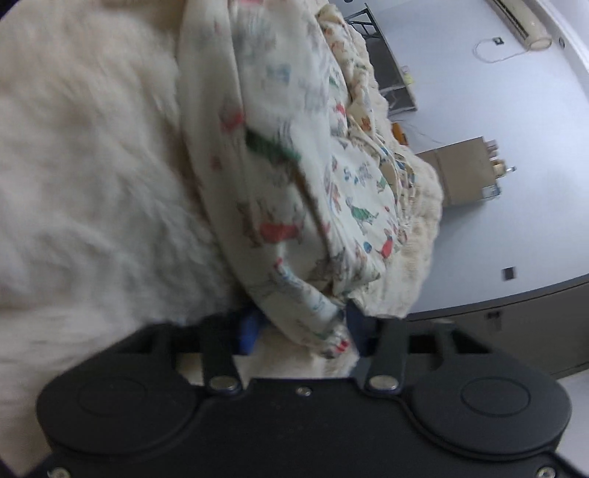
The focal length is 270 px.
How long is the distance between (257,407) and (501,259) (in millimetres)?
2133

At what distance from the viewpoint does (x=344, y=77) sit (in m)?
0.27

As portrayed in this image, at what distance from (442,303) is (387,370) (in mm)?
2103

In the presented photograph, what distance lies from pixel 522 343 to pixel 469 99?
1.94 m

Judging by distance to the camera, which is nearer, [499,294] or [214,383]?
[214,383]

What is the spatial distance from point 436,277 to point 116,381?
212.2 cm

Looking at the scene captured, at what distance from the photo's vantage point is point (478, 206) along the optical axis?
1.72 meters

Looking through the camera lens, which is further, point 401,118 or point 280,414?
point 401,118

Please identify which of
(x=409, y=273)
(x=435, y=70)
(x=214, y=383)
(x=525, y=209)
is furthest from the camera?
(x=435, y=70)

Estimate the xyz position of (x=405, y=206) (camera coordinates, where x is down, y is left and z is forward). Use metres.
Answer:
(-0.047, -0.141, 0.359)

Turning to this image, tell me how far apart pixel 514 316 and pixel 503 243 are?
0.55 metres

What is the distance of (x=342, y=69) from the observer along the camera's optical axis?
10.86 inches

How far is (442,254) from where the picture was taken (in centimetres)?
186.6

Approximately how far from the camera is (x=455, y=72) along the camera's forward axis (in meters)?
1.75

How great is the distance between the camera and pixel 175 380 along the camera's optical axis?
0.200 feet

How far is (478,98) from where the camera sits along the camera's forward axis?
5.473 ft

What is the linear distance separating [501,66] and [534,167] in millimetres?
947

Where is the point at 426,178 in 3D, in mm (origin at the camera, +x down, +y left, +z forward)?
(-175, -347, 706)

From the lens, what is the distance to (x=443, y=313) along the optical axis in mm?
1802

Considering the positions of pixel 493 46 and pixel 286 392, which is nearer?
pixel 286 392

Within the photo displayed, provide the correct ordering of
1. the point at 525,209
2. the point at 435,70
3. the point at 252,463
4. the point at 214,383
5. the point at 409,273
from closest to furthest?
the point at 252,463
the point at 214,383
the point at 409,273
the point at 525,209
the point at 435,70

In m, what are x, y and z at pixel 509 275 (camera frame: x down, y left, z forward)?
(0.255, -1.502, 1.572)

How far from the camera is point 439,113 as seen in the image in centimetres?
185.6
